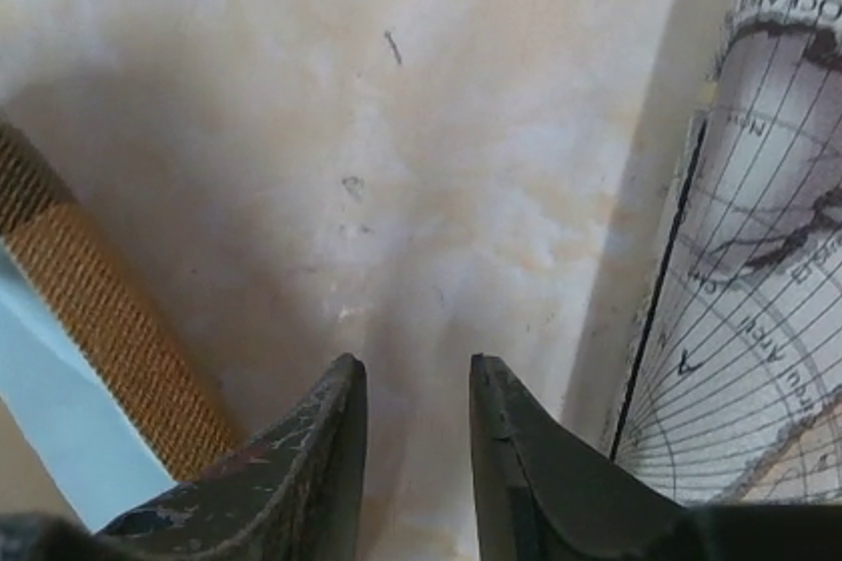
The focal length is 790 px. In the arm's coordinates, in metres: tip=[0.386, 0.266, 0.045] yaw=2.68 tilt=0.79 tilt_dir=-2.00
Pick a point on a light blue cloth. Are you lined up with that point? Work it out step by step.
Light blue cloth: at (105, 467)
Where the gripper would land if lowered vertically: (427, 342)
Offset right in the image ≈ -0.068 m
Offset up in the image ≈ -0.026 m
Image right, in the arm's axes = (cos(yaw), sin(yaw)) = (cos(2.68), sin(2.68)) = (-0.895, 0.445)
Image up, in the arm's axes = (-sin(yaw), cos(yaw)) = (-0.445, -0.895)
Move = offset right × image right + offset up × image up = -0.068 × (-0.895, 0.445) + (-0.026) × (-0.445, -0.895) = (0.072, -0.007) m
New position = tip + move = (0.386, 0.266) + (0.072, -0.007) = (0.458, 0.259) m
Distance to move = √(0.072² + (-0.007)²) = 0.072 m
Lined up (within 0.02 m)? 0.072 ≥ 0.02, so no
